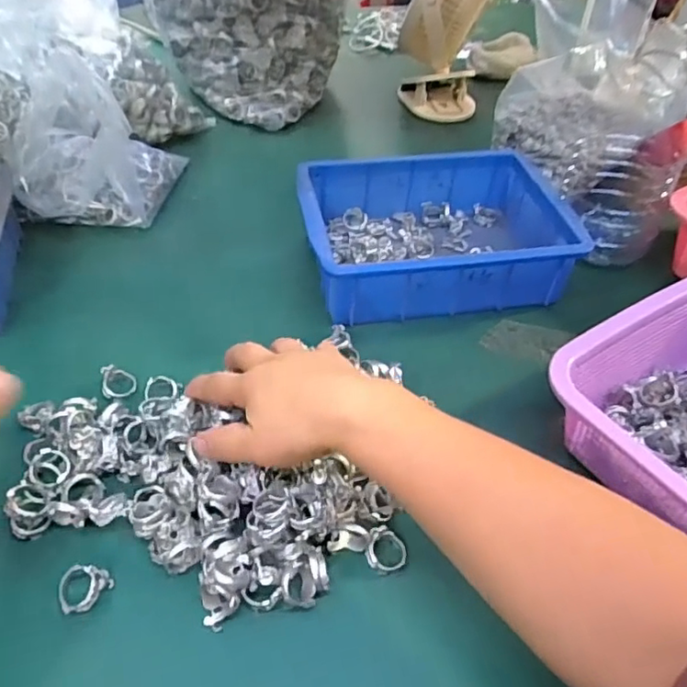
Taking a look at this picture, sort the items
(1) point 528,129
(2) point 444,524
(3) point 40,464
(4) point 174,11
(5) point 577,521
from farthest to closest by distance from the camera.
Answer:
(4) point 174,11, (1) point 528,129, (3) point 40,464, (2) point 444,524, (5) point 577,521

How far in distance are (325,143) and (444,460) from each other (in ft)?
1.852

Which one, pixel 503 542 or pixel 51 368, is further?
pixel 51 368

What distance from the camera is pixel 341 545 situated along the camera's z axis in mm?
376

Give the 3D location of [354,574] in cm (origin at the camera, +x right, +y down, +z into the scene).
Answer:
(0.7, 14.6, 37.0)

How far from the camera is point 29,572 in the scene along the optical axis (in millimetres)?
365

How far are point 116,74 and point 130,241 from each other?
0.214m

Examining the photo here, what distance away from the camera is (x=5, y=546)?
37.2 centimetres

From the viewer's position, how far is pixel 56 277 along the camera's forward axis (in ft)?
1.815

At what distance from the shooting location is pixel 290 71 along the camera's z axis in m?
0.752

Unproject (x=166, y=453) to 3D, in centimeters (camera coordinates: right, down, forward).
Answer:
(-12.0, 7.5, 39.8)

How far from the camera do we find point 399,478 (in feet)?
0.983

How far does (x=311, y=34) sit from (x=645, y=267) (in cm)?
49.2

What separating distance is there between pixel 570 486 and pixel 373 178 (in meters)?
0.412

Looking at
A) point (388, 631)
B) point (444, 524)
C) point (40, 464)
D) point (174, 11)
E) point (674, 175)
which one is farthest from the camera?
point (174, 11)

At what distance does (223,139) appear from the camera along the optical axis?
2.397ft

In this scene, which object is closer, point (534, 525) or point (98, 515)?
point (534, 525)

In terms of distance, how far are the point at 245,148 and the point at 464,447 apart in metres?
0.542

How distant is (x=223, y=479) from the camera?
0.377 meters

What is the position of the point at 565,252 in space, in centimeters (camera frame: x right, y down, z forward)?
(18.9, -7.8, 49.8)

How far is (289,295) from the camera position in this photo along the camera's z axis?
541mm

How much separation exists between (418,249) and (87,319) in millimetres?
319

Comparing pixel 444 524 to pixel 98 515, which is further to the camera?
pixel 98 515
